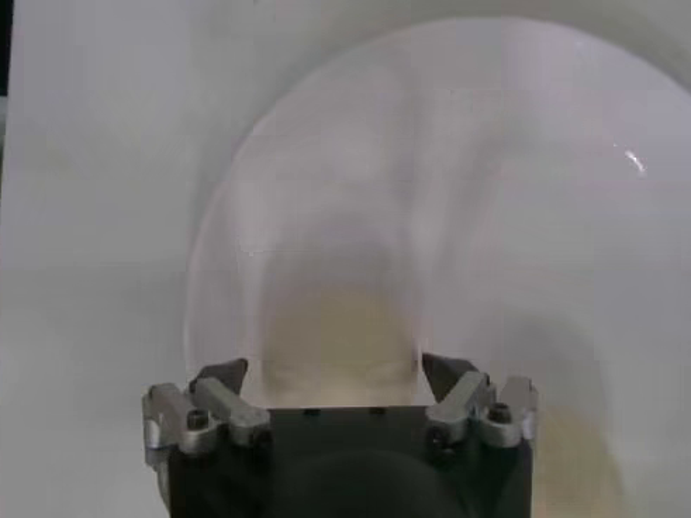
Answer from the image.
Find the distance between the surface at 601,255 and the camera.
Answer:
From the lens, the surface at 601,255 is about 27.0 centimeters away.
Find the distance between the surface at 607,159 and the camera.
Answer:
From the lens, the surface at 607,159 is about 26.9 centimeters away.
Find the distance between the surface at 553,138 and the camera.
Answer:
From the lens, the surface at 553,138 is about 26.8 centimeters away.
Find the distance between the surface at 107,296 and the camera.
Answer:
From the lens, the surface at 107,296 is about 25.6 centimeters away.
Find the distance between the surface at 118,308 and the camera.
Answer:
From the lens, the surface at 118,308 is about 25.6 centimeters away.
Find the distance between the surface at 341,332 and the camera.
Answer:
From the lens, the surface at 341,332 is about 26.2 centimeters away.
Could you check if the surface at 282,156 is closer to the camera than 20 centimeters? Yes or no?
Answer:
No.
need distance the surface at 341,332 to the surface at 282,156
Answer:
The estimated distance from the surface at 282,156 to the surface at 341,332 is 10.1 centimeters.
